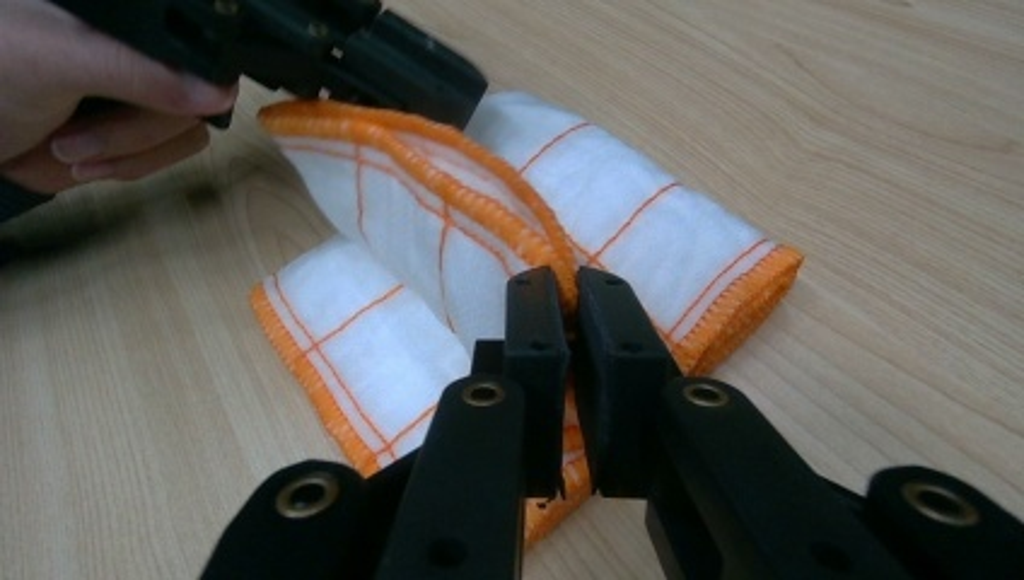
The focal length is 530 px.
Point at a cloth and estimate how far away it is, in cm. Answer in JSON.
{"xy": [457, 209], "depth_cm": 13.1}
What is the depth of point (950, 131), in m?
0.193
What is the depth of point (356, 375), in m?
0.166
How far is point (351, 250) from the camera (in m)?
0.187
